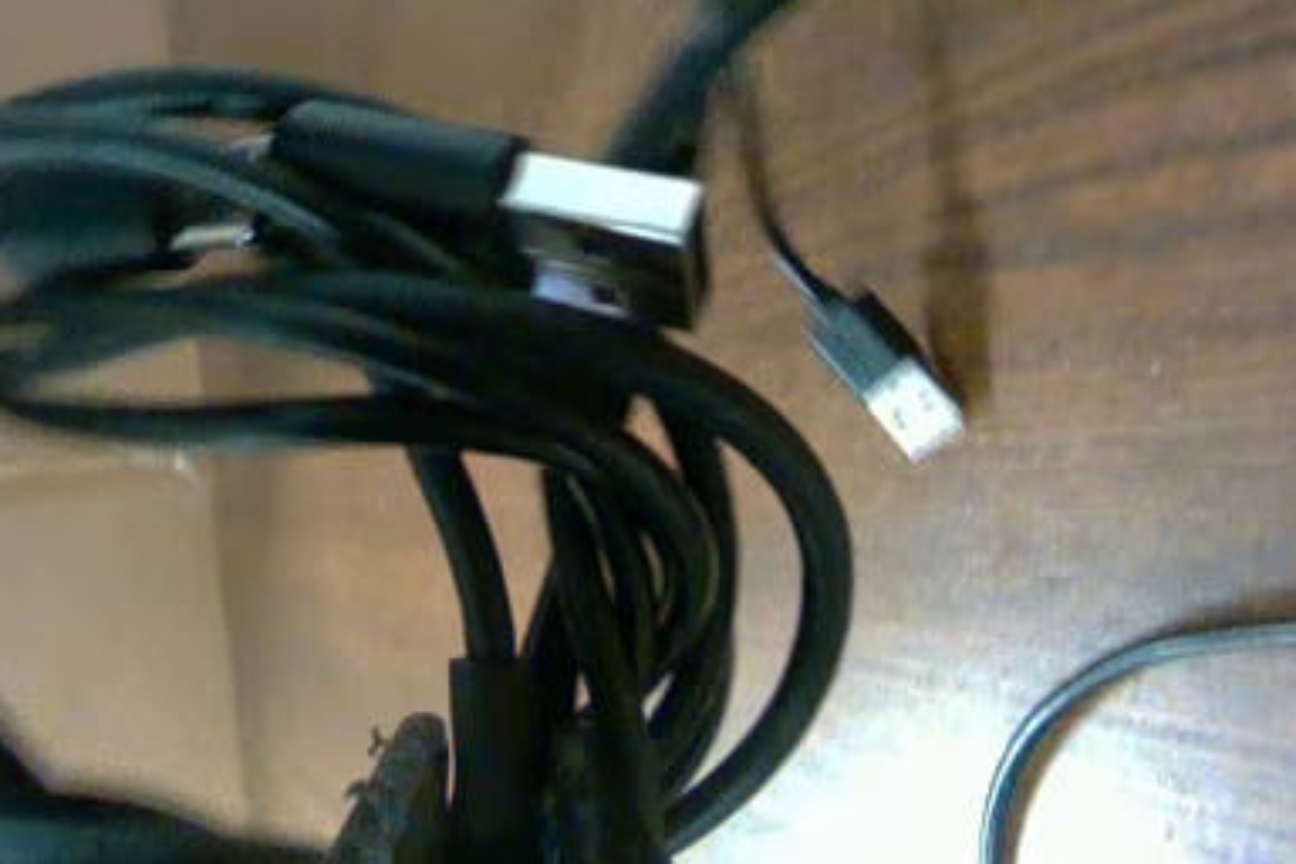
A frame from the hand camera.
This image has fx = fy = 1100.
The plug at (x=872, y=352) — how wide is it in reality (m)?
Best guess: 0.014 m.
I need the length of the plug at (x=872, y=352). I need it in m.
It comes to about 0.035 m.
